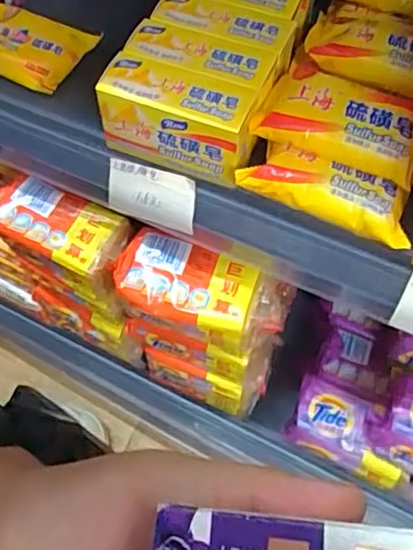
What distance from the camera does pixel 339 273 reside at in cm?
39.4

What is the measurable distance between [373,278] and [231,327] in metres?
0.117

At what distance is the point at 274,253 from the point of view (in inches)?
15.91

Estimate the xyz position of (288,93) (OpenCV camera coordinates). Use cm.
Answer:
(5.3, -11.9, 36.5)

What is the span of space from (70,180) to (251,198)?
14.4 centimetres

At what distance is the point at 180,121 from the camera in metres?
0.351

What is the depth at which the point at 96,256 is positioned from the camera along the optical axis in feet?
1.533

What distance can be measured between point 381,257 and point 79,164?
0.730 ft

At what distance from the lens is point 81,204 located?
0.490m

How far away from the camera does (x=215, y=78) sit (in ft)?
1.184

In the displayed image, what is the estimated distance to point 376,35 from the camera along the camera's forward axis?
1.297ft

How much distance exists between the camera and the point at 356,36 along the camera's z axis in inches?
15.65

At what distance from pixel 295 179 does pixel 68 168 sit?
175mm

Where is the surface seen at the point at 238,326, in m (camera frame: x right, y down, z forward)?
(0.023, 0.035, 0.451)

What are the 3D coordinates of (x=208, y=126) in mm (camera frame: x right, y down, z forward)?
(1, -93, 347)

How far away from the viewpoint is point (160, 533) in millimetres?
144

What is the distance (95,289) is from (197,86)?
21.1cm

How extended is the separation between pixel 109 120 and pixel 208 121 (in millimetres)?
76
